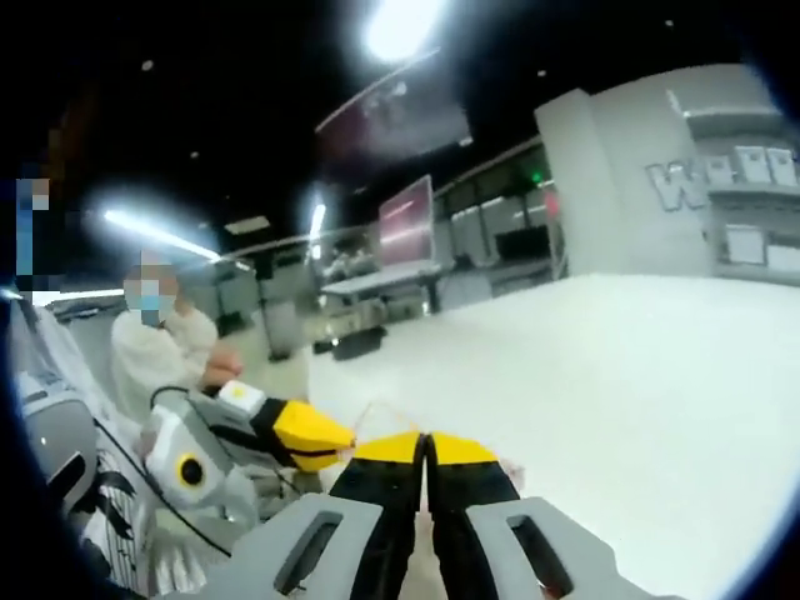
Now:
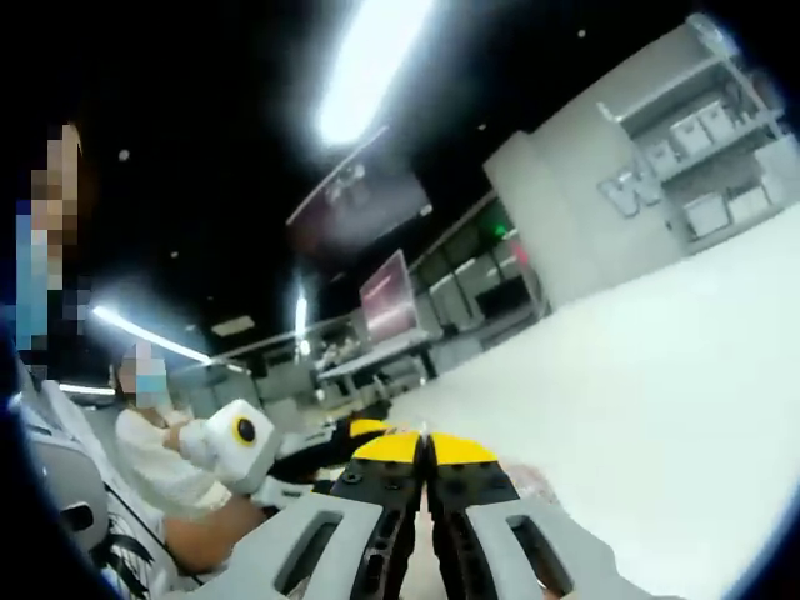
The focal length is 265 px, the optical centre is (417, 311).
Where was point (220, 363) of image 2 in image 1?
[228, 260]
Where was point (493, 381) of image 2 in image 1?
[495, 335]
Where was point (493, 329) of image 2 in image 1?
[506, 272]
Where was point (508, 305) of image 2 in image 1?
[526, 252]
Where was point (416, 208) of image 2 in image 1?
[455, 137]
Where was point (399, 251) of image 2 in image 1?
[427, 177]
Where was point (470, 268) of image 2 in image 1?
[497, 205]
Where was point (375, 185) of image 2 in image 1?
[416, 105]
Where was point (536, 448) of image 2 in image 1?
[522, 434]
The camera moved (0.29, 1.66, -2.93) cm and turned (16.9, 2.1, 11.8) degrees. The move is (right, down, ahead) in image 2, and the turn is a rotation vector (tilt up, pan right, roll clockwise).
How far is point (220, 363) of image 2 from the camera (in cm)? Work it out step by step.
In image 1: (228, 260)
Lens distortion: too large to triangulate
Depth: about 357.0 cm
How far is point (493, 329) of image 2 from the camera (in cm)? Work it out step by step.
In image 1: (506, 272)
Lens distortion: small
Corrected for the turn = (506, 272) rotated by (-16.9, -2.1, -11.8) degrees = (493, 334)
Parallax in y = 334 - 329 = 5 px, too small to triangulate
Depth: about 242.1 cm
